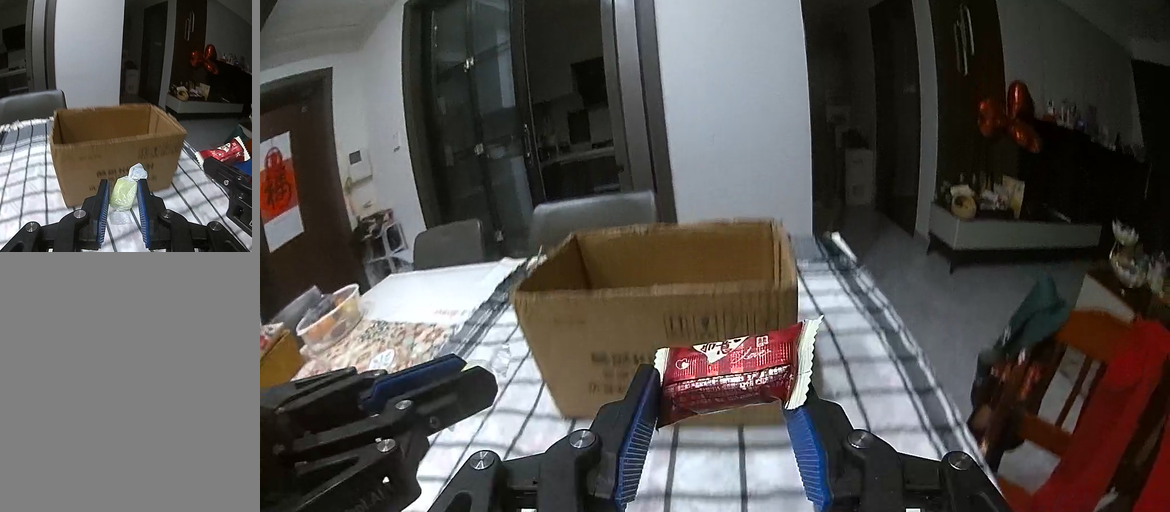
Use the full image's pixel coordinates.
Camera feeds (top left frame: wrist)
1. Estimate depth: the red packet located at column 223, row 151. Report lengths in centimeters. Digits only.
14.8
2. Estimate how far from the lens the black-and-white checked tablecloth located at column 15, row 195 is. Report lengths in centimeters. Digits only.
27.9
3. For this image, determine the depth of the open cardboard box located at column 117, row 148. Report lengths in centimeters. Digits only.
24.1
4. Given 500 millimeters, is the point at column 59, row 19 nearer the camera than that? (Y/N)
N
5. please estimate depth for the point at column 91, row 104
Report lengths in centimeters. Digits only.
149.9
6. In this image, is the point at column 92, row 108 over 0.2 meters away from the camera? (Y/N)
Y
